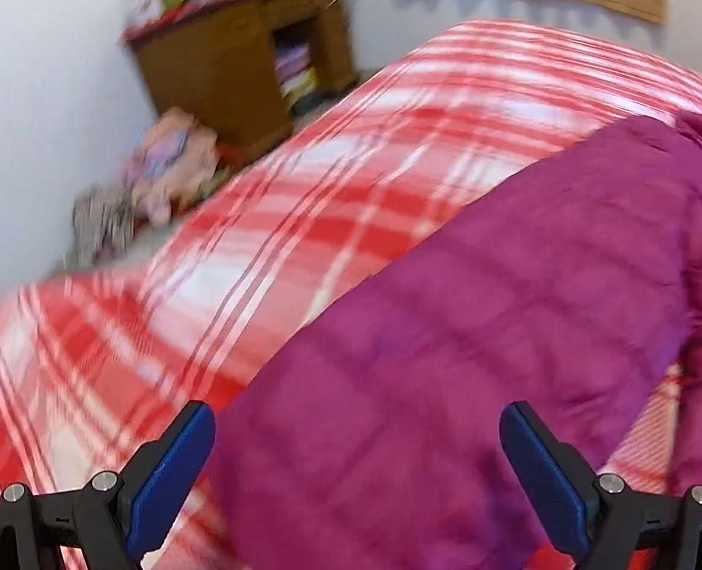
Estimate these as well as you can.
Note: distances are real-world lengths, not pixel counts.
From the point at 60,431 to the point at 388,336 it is 201 millimeters.
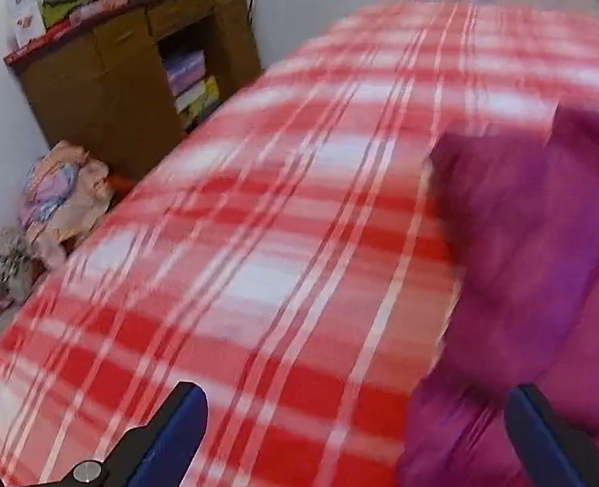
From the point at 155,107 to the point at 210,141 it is 1235 millimeters.
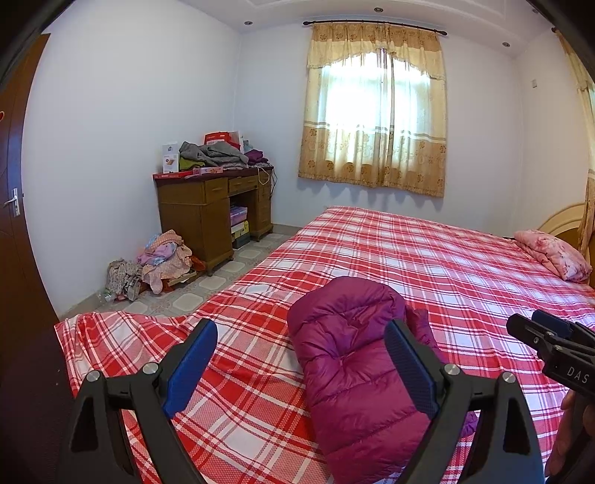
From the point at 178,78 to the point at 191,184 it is 1171 millimeters.
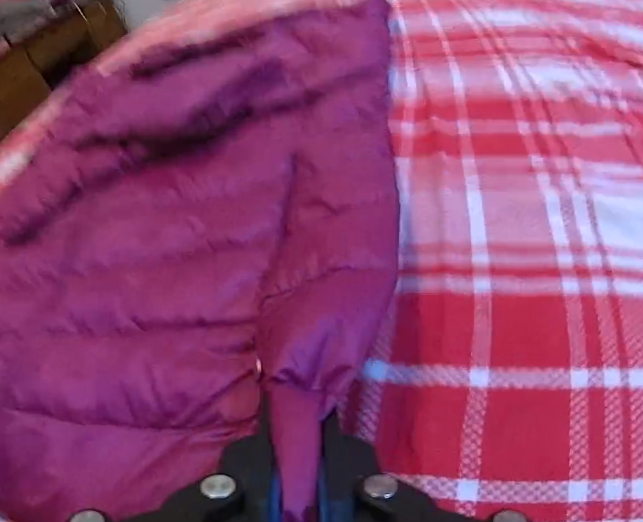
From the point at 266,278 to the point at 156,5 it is 2601 millimeters.
